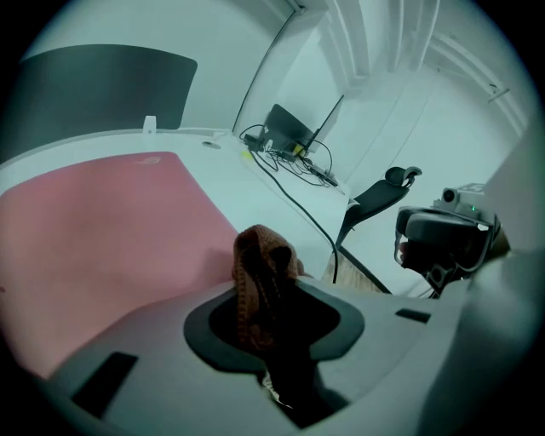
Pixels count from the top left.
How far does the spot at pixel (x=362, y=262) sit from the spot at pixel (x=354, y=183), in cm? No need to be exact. 111 centimetres.
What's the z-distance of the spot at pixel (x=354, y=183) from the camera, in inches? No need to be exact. 54 inches.
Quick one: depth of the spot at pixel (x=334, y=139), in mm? 1311 millimetres.
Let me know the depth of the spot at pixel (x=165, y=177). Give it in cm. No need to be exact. 18 centimetres.
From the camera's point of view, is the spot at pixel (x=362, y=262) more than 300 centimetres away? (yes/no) No.
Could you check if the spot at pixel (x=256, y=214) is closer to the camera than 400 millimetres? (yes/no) Yes.
